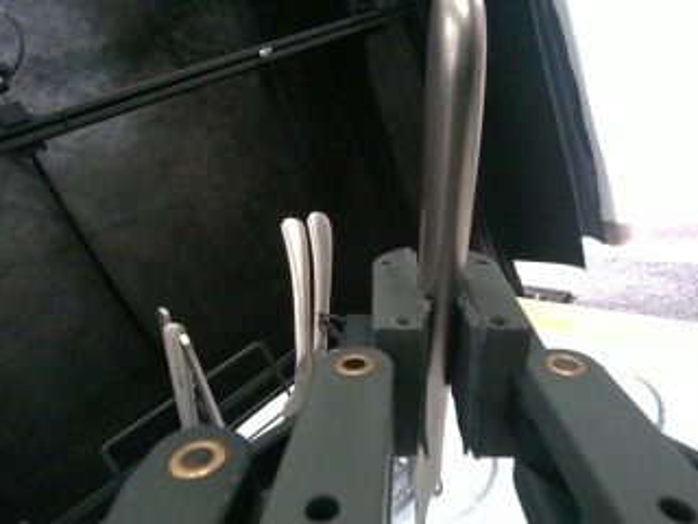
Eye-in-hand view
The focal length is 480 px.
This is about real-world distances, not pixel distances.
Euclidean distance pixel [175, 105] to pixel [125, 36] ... 0.170 m
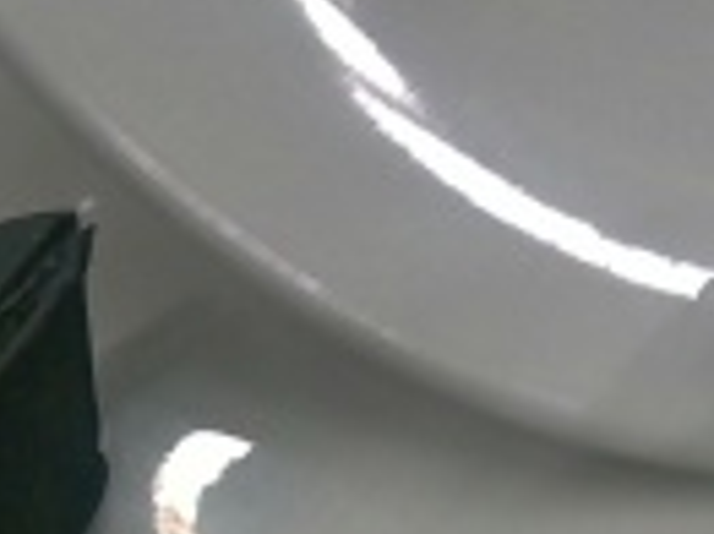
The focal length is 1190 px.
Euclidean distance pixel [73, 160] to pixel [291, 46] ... 0.034 m
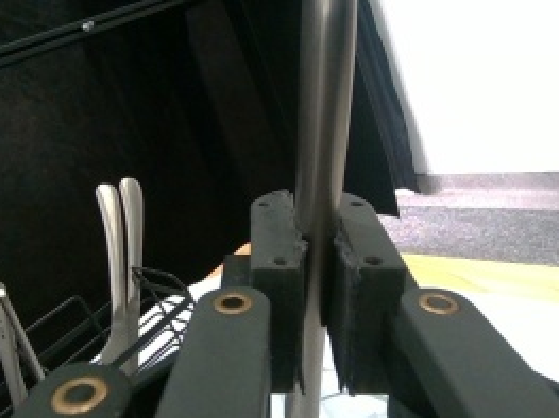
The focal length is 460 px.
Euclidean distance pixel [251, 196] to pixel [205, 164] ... 0.229 m
